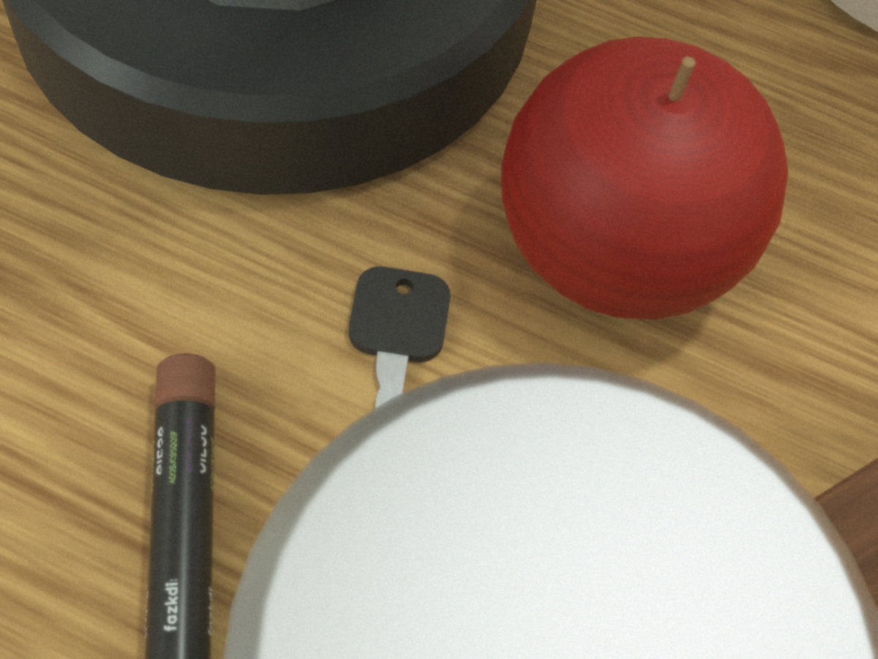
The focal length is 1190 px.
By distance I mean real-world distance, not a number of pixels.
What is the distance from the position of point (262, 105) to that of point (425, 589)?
0.15m

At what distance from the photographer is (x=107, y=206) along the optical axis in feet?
0.91

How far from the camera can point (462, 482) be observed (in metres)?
0.13

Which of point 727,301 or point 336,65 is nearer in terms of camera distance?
point 336,65

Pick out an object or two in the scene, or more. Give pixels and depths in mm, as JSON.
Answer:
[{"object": "key", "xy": [398, 322], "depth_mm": 266}]

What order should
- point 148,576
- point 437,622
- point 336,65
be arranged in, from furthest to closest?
point 336,65, point 148,576, point 437,622

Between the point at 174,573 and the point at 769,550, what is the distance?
0.13 m

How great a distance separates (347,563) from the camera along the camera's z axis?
12.9 centimetres

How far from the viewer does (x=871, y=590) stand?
221 millimetres

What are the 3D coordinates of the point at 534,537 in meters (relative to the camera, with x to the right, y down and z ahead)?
(0.011, 0.023, 0.132)

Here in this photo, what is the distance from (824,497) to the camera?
229 millimetres

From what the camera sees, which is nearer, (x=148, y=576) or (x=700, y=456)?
(x=700, y=456)

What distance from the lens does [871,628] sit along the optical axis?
132 millimetres

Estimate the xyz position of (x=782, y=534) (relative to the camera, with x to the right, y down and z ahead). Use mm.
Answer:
(39, 23, 135)

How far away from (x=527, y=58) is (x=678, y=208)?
9.5 centimetres

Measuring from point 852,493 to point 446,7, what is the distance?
136 millimetres

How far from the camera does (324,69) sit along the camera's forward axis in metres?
0.26

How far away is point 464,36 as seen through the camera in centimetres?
26.5
